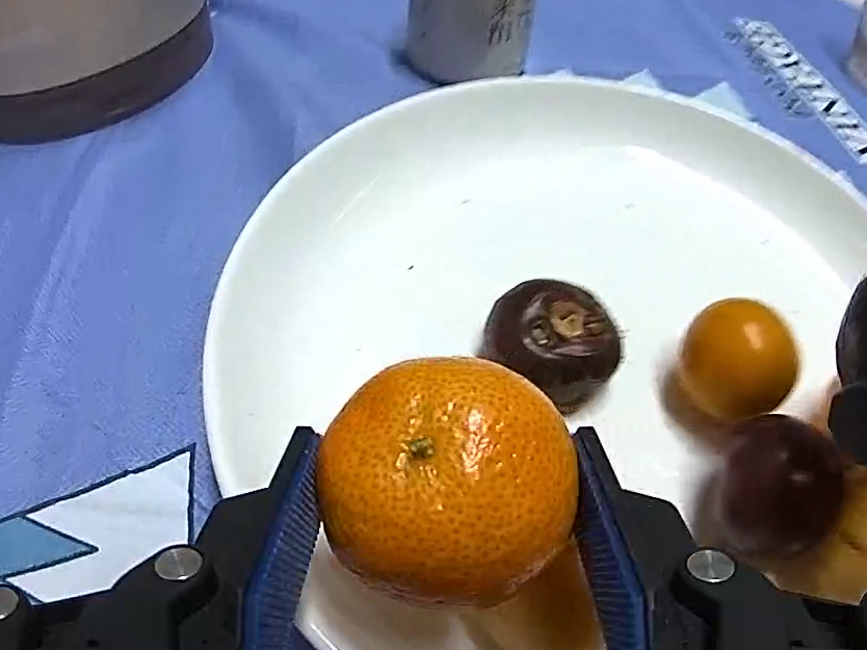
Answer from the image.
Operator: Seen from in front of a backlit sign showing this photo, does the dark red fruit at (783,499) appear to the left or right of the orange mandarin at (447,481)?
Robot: right
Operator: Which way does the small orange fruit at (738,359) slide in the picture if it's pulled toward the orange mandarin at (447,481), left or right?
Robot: left
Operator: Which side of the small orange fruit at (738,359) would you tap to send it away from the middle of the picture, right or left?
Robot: left
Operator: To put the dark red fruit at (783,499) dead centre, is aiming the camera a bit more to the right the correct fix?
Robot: yes
